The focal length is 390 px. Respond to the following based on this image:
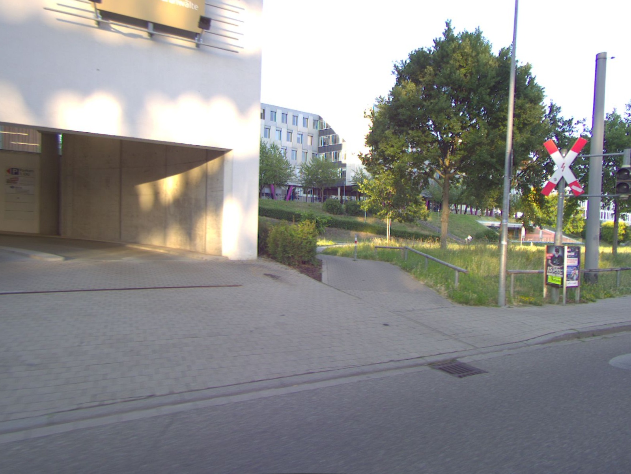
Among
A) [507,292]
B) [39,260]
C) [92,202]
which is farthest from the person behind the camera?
[92,202]

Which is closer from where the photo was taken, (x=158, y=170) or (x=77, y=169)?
(x=158, y=170)

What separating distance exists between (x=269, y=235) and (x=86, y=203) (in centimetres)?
884

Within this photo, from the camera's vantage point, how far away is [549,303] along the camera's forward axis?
8.58 meters

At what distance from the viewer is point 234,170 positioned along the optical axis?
1261 centimetres

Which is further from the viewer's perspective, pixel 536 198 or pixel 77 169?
pixel 536 198

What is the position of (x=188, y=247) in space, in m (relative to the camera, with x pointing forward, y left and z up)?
(14.16, 4.68, -0.36)

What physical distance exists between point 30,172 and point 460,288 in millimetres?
19167

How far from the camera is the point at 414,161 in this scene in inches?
775

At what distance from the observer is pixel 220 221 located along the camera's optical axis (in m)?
12.9

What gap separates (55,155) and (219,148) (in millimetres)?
10430

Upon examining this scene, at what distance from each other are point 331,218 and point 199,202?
44.9 m

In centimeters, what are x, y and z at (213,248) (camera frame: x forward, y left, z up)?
(1325, 350, -38)

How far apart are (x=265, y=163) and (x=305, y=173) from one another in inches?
343

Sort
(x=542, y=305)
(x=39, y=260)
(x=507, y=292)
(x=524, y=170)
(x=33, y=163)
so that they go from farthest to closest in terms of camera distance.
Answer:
(x=524, y=170) > (x=33, y=163) > (x=39, y=260) > (x=507, y=292) > (x=542, y=305)

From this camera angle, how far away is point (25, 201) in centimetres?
1770

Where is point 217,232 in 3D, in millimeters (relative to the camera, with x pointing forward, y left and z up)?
(13117, 3341, 165)

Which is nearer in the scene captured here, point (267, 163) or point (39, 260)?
point (39, 260)

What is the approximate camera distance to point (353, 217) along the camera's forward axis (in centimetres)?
5953

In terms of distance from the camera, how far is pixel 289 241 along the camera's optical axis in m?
12.4

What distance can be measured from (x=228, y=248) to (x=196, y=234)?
6.54 ft

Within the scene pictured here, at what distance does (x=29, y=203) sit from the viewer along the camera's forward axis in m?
17.8

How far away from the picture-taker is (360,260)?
13.7 meters
